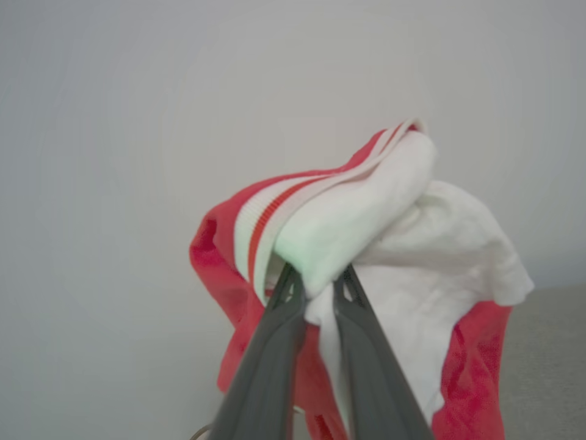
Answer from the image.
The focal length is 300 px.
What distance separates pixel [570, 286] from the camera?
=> Around 54.5 centimetres.
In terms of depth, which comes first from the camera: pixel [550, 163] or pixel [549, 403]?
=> Closer: pixel [549, 403]
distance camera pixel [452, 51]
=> It's 39.1 centimetres away.
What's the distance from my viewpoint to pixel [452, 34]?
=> 38.2 centimetres, roughly.
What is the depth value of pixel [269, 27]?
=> That's 42.9 centimetres.
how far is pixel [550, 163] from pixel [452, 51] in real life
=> 25.0 centimetres or so.
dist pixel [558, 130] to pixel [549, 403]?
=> Roughly 38.7 centimetres in a straight line.
